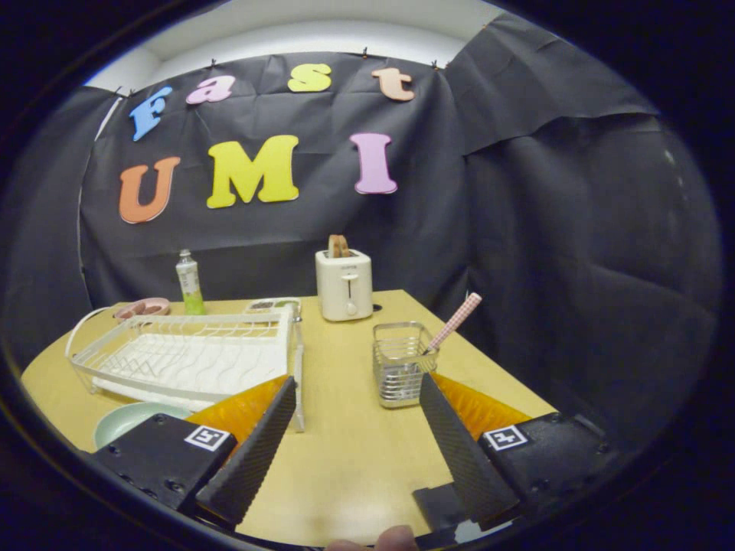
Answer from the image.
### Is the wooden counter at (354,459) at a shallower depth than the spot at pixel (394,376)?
Yes

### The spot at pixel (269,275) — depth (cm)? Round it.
85 cm

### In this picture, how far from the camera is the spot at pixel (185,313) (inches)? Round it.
22 in

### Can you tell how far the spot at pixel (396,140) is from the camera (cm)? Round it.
88 cm

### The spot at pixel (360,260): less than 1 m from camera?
Yes

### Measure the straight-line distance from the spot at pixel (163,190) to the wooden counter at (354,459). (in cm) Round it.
109 cm

